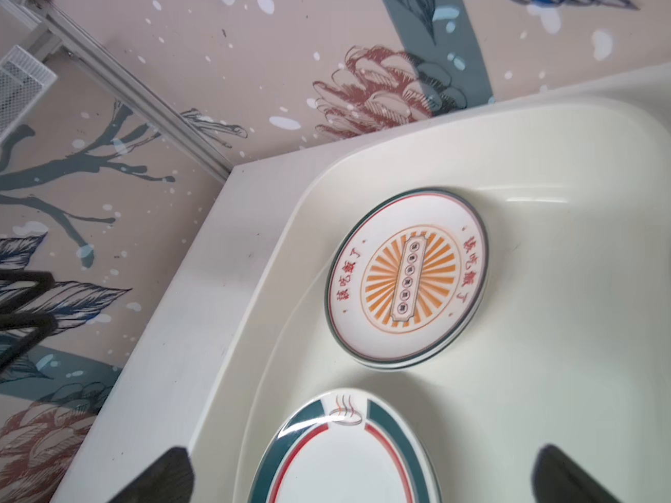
depth from camera for the green-rimmed plate near (341, 500) 28 cm
Is pixel (607, 51) more in the foreground than pixel (126, 117)? Write 1 for yes and 0 for no. 1
From the camera's point of view, is pixel (203, 466) more than 69 cm away? Write 1 for yes and 0 for no. 0
Find out if pixel (377, 173) is farther than 81 cm from the camera
Write 1 for yes and 0 for no. 0
